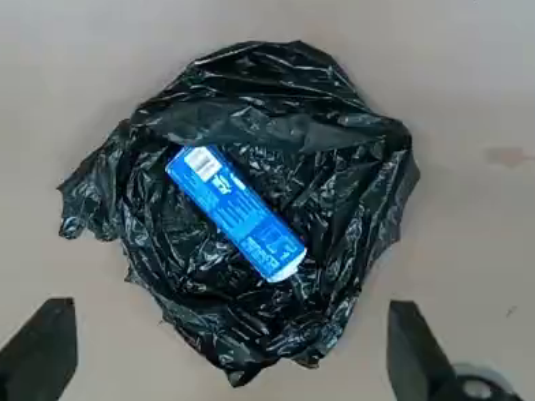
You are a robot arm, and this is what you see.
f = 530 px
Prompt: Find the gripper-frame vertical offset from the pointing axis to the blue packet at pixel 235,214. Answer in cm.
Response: The up/down move of the end effector in its own frame that lines it up with the blue packet at pixel 235,214 is 8.8 centimeters down.

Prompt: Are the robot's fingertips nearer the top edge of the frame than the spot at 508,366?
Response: Yes.

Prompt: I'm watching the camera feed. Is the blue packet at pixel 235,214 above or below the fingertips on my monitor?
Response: In the image, the blue packet at pixel 235,214 is above the fingertips.

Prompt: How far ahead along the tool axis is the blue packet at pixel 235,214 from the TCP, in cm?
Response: The blue packet at pixel 235,214 lies ahead of the gripper tips, along the gripper axis, by 41.9 centimeters.

